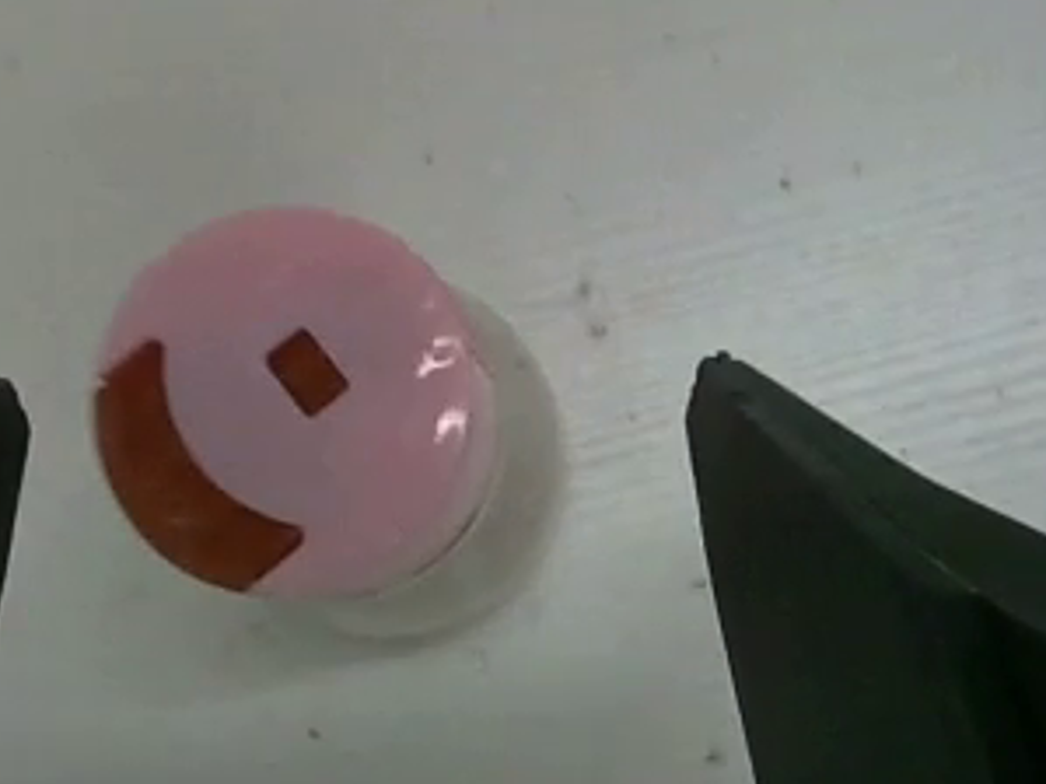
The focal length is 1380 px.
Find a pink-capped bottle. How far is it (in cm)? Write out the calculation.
Location: (299, 449)
Endpoints: (266, 597), (399, 243)
Size in the image = √((399 − 266)² + (597 − 243)²) = 378 px
Physical size ≈ 4.4 cm
Distance from the camera = focal length × physical size ÷ size in the image = 1380 × 4.4 ÷ 378 = 16.1 cm
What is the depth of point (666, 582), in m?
0.25
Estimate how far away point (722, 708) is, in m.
0.25
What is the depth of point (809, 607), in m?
0.11
